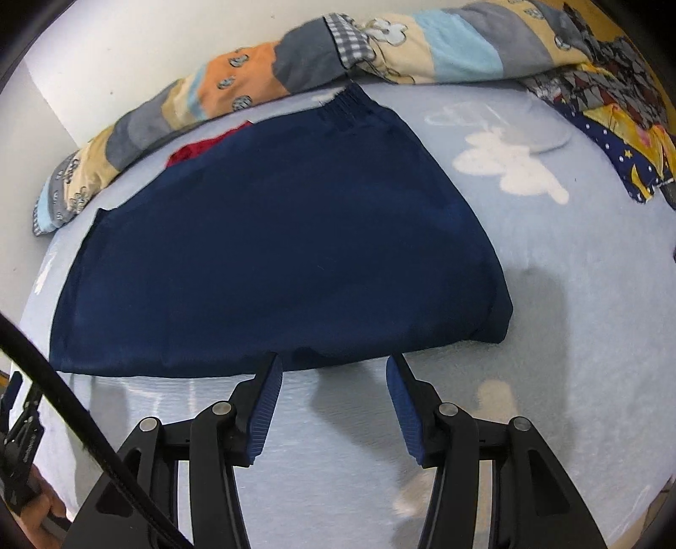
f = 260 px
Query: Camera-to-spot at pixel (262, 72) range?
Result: 0.335 m
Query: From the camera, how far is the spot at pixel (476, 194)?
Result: 0.191 m
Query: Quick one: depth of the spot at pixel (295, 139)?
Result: 0.264 m
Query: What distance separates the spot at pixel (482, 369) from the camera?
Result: 0.131 m
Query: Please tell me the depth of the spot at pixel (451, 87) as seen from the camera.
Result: 0.318 m
